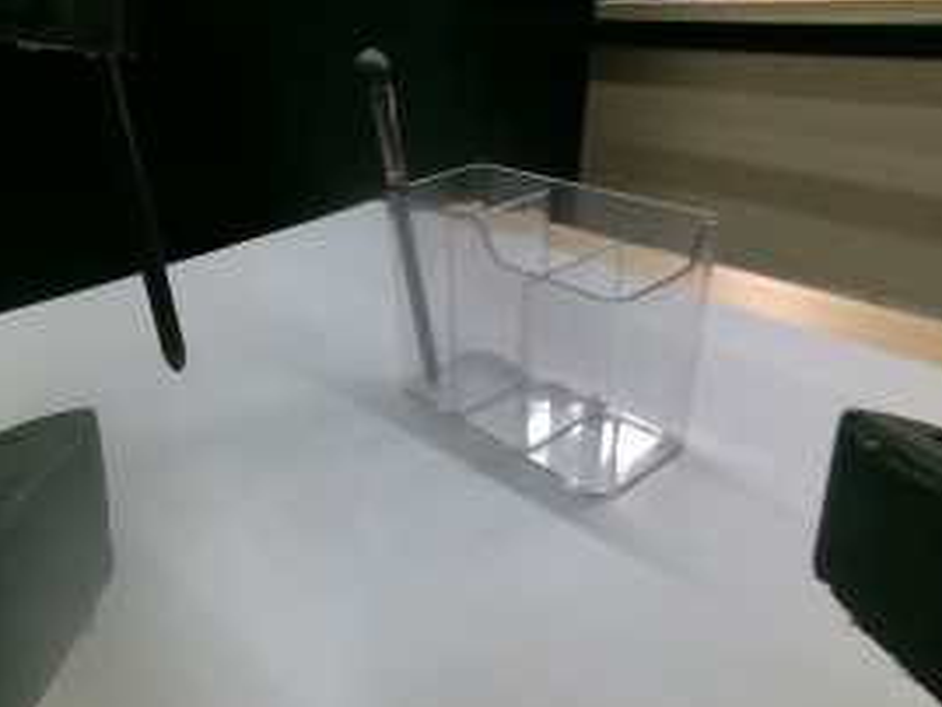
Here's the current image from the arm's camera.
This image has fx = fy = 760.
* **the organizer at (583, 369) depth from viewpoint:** 27 centimetres
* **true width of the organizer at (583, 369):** 13 centimetres
